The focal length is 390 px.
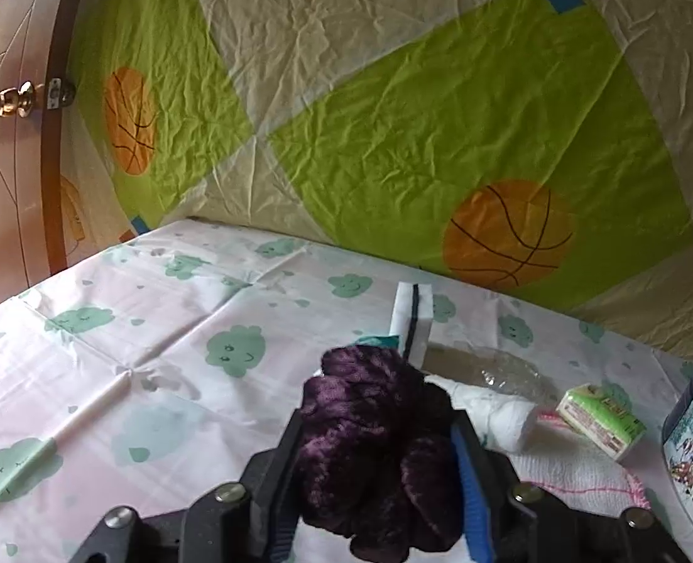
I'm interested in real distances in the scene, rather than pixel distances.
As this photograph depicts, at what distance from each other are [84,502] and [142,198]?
51.7 centimetres

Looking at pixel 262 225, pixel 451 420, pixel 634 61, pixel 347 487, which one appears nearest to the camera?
pixel 347 487

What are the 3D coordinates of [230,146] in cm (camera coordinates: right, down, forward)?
(-15.0, -17.6, 46.1)

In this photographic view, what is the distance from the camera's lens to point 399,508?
0.081 m

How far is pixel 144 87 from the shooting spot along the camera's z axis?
1.497 feet

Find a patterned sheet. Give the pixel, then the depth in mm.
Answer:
(453, 114), 371 mm

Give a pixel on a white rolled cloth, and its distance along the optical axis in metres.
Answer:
[497,416], 0.190 metres

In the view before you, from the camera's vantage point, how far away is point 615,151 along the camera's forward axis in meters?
0.325

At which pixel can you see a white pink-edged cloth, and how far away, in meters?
[579, 479], 0.168 meters

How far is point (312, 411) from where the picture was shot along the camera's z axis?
0.324ft

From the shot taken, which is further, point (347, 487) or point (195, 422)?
point (195, 422)

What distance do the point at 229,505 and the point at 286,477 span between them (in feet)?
0.054

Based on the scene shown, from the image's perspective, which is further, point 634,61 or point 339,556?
point 634,61

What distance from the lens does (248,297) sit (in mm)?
356

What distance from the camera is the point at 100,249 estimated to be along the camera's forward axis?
2.134ft

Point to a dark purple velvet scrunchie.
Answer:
(378,447)

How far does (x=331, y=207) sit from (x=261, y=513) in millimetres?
414

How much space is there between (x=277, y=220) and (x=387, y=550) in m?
0.459

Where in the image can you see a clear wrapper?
(491, 372)

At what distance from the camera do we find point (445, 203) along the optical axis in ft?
1.357

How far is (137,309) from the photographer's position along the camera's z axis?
308 mm

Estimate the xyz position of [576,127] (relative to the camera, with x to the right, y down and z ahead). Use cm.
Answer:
(23.7, -17.1, 33.2)

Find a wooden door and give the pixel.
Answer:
(7, 114)
